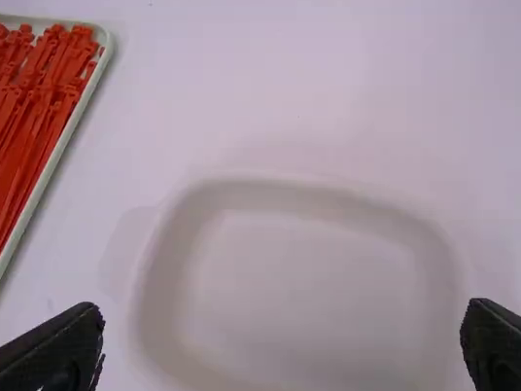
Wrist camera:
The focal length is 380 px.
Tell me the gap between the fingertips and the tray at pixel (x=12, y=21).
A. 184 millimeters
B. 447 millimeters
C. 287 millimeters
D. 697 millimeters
B
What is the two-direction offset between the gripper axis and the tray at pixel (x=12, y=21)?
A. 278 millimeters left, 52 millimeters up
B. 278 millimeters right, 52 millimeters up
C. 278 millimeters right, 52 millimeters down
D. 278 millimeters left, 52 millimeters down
A
